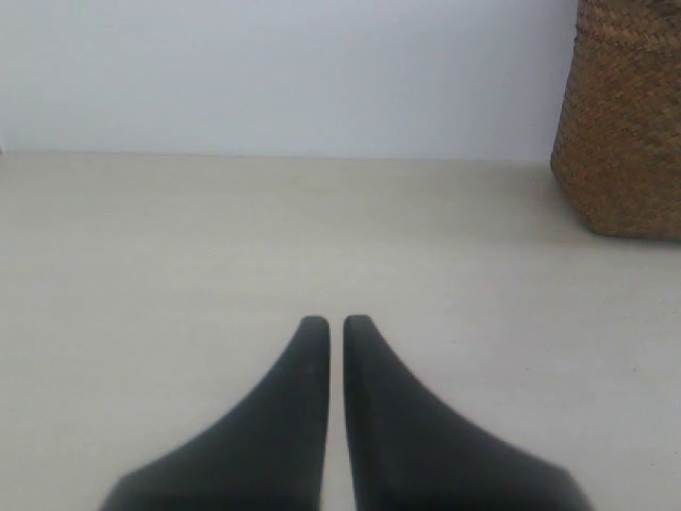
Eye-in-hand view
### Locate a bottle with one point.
I can't see the bottle here.

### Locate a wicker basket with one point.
627,118

